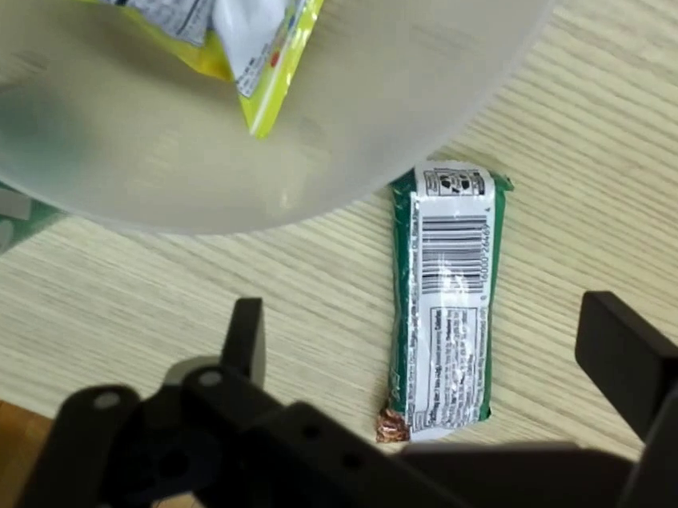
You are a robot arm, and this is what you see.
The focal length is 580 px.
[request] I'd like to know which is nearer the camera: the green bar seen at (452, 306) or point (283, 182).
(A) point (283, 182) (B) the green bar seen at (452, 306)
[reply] A
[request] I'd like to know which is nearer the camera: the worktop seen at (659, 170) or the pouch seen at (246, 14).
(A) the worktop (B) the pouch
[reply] B
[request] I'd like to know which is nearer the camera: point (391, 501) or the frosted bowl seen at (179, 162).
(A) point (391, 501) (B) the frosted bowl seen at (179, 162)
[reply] A
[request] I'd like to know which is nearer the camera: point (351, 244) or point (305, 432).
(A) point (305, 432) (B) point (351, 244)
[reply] A
